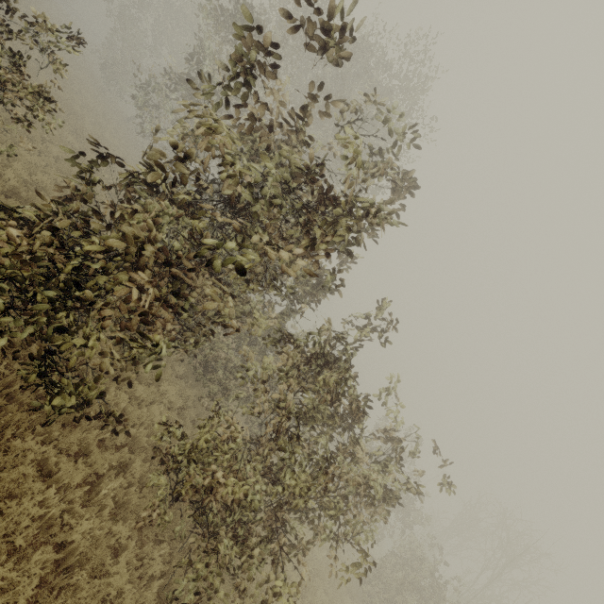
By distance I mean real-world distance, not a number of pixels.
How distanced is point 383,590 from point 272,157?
19.7 m

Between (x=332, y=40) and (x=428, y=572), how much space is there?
19888mm

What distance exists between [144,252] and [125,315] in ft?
4.40

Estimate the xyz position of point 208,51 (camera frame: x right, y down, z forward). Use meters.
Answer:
(-3.60, -9.61, 11.59)

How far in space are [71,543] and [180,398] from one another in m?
5.15

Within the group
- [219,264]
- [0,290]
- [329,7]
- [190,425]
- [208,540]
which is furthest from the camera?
[190,425]

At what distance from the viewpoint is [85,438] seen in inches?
228

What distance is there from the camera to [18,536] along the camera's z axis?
12.5ft

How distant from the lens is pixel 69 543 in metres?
4.68

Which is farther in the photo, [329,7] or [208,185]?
[208,185]

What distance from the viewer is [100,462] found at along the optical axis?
18.0 feet

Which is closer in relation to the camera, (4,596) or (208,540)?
(4,596)

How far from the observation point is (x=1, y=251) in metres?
3.42

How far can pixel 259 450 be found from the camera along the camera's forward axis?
17.8 ft

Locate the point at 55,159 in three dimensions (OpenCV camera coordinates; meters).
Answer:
(-9.58, -5.55, 11.72)

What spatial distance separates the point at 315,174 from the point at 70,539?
6577 millimetres

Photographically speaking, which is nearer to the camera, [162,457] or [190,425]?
[162,457]

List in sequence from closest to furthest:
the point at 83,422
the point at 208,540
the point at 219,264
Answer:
the point at 219,264
the point at 208,540
the point at 83,422

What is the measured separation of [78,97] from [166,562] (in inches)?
1027

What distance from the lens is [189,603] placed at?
15.2ft

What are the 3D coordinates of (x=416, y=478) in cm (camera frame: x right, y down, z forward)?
(727, 1122, 1916)

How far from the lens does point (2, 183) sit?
7.62 metres

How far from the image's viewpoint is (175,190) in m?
5.48
